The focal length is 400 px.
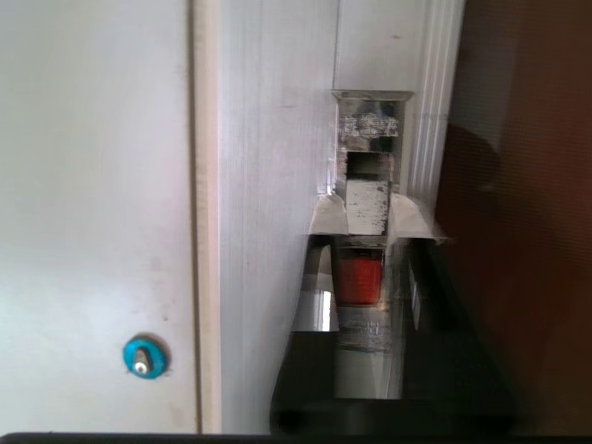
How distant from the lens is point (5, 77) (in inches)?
14.66

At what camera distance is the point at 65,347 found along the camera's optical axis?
1.428ft

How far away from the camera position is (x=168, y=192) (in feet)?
1.212

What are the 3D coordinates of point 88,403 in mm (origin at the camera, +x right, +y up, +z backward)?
(-223, -196, -449)

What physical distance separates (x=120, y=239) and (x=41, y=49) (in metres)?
0.176

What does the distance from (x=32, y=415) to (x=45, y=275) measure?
0.575 ft

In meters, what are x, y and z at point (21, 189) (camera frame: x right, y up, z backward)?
(-0.258, 0.031, -0.398)

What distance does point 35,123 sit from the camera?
0.378m

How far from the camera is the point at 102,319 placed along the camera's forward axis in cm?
41.9

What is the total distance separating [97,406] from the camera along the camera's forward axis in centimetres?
44.8

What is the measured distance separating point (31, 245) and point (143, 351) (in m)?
0.150

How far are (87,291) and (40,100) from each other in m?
0.182

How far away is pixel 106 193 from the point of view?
38.3 centimetres

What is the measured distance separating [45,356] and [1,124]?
0.237 meters

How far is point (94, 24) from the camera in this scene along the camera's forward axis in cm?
34.5

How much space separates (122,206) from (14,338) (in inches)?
7.95

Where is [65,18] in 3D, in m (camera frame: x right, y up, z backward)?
(-0.192, 0.170, -0.349)

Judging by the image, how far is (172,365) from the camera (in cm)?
41.5
